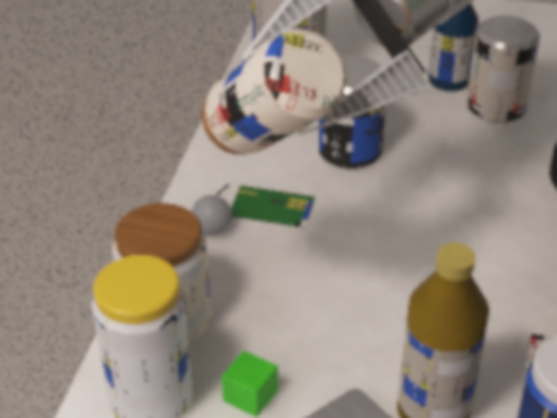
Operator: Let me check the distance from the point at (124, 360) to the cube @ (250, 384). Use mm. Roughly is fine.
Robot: 117 mm
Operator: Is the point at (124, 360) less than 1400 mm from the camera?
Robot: yes
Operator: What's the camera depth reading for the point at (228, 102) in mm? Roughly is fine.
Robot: 808 mm
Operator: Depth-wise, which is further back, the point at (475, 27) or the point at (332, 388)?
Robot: the point at (475, 27)
